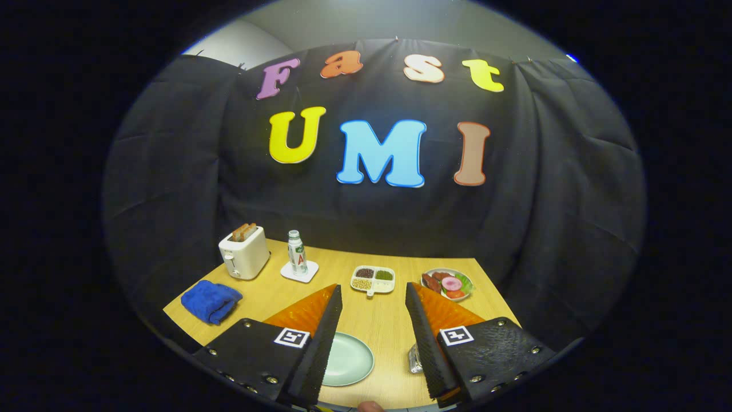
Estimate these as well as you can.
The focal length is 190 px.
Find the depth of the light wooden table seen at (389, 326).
0.428 meters.
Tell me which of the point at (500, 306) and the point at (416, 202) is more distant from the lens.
The point at (416, 202).
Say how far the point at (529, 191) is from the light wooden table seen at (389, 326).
0.831 meters.
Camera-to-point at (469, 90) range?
0.552 meters.
